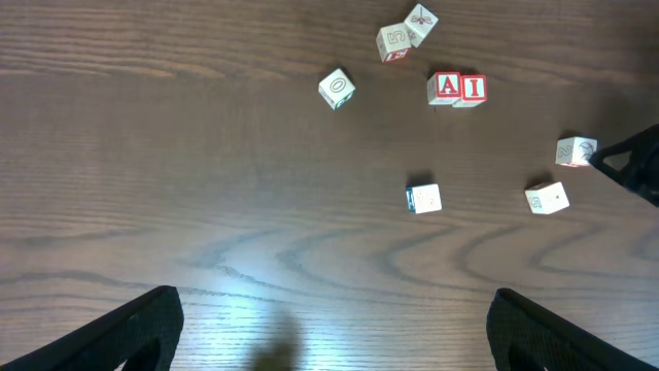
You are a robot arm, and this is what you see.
claw alignment to the cube at (394,45) (cm): right 7.2, up 4.8
the block at (546,196) left-right offset from the jaws (cm): right 25.1
forward reach from fingertips to the cube at (394,45) (cm): 34.3
